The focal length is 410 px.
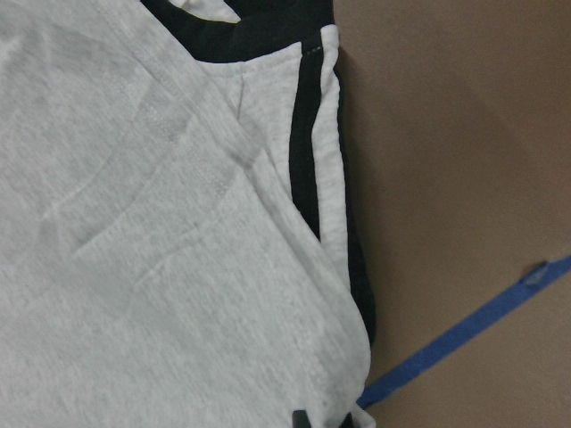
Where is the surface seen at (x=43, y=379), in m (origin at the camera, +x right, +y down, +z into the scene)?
(-0.135, 0.093, 0.228)

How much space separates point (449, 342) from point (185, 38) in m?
0.199

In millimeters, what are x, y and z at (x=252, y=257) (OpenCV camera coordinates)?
(-16, 21, 196)

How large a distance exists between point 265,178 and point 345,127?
46 mm

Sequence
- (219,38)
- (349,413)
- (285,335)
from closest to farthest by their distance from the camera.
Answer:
(349,413) < (285,335) < (219,38)

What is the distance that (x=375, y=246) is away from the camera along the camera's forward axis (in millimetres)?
198

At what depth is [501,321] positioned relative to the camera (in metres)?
0.190

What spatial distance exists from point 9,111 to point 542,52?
271 mm

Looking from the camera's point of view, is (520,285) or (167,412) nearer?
(520,285)

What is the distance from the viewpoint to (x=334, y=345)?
167 millimetres

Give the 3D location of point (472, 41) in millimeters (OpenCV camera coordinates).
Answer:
(84, -78, 186)

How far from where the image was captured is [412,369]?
0.652 ft

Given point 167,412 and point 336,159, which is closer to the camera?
point 336,159

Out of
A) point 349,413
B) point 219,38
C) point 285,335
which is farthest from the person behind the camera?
point 219,38

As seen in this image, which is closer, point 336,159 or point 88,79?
point 336,159

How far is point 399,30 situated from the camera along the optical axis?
191 mm

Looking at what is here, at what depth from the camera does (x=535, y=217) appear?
7.29 inches

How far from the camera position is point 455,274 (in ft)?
0.631

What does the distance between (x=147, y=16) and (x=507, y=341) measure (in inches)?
9.38

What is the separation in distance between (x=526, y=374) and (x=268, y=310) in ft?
0.402

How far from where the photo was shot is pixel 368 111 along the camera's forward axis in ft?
0.639

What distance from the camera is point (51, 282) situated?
0.228 m

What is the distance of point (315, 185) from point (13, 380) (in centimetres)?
19.9
